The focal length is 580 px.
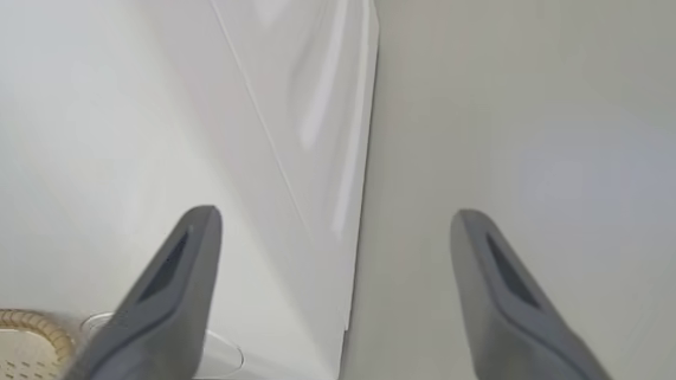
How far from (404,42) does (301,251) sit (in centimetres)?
39.0

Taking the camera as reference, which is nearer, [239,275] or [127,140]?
[127,140]

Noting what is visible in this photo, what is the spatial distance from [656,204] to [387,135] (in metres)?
0.228

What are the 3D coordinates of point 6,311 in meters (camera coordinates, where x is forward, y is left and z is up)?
(0.351, 0.198, -0.073)

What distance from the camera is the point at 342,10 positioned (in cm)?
46.2

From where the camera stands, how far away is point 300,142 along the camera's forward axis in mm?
327

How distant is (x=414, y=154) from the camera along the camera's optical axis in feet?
1.762

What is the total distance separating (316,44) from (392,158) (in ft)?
0.620

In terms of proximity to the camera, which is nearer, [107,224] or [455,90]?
[107,224]

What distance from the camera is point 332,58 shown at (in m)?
0.412

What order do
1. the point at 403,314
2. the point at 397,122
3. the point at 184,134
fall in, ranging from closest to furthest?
1. the point at 184,134
2. the point at 403,314
3. the point at 397,122

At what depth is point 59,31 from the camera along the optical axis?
0.179m

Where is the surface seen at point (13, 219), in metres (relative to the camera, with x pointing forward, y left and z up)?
(0.272, 0.153, -0.014)

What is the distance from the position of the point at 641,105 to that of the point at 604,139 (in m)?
0.052

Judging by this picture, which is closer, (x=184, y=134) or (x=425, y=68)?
(x=184, y=134)

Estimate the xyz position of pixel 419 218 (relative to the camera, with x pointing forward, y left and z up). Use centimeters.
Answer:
(49.0, -6.8, -2.3)

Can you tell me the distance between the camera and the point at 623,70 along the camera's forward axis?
548 millimetres

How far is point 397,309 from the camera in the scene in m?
0.443

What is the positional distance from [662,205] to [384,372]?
243 millimetres

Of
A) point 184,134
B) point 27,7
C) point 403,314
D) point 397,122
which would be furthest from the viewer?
point 397,122

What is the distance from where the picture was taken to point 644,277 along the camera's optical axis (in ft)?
1.373

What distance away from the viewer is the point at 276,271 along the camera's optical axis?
0.287 metres

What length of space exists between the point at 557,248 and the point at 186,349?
407mm
